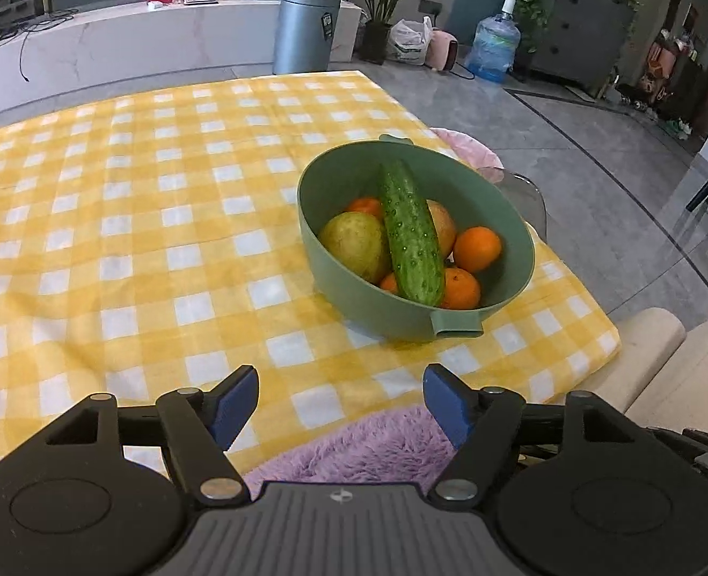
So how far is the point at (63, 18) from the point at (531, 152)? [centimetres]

Straight line: 212 cm.

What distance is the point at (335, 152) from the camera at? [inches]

Around 13 in.

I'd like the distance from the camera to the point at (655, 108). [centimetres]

Maybe 315 cm.

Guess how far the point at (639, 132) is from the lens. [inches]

Approximately 97 in.

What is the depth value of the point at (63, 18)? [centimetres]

105 cm.

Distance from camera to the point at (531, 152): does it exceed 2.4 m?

No.

